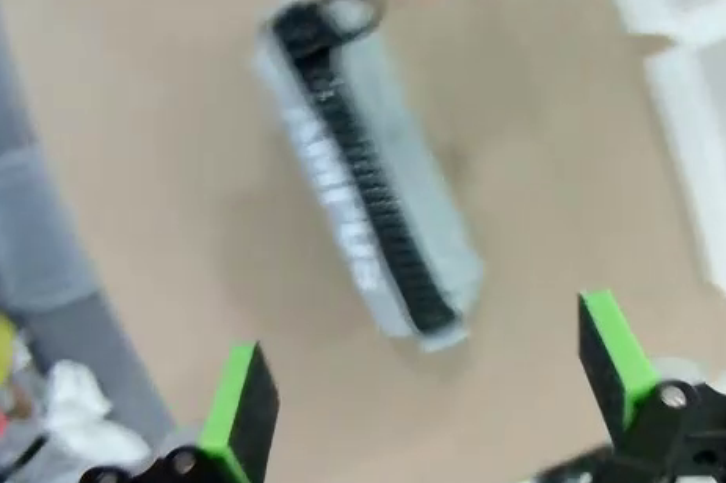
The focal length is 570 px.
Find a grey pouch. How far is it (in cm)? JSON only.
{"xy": [375, 174], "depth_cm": 29.0}
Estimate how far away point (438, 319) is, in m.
0.315
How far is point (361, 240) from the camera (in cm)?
36.3
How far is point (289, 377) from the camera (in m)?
0.397
